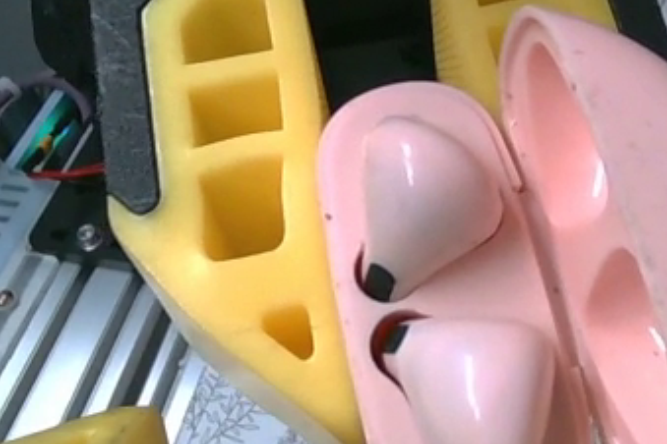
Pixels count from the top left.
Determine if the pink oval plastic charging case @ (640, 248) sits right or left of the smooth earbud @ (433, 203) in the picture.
right

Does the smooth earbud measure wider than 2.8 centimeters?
No.

